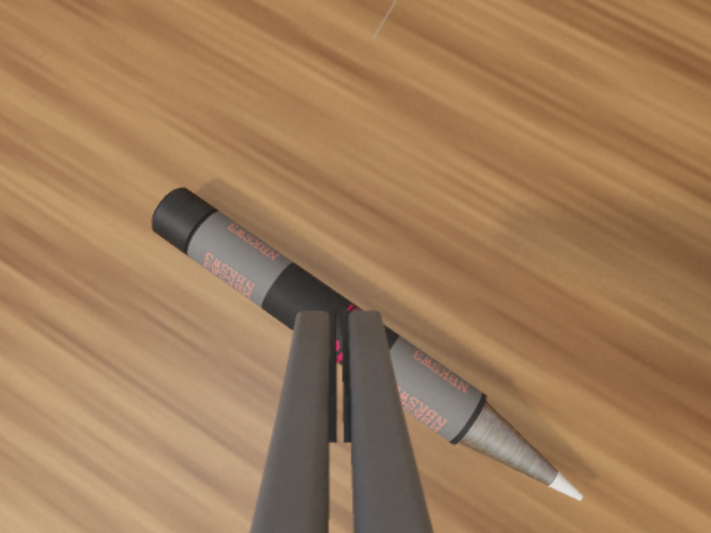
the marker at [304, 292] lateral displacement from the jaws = 9 millimeters left.
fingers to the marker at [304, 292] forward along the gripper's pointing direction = 46 millimeters.
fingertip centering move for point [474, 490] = 39 millimeters right, 69 millimeters down.
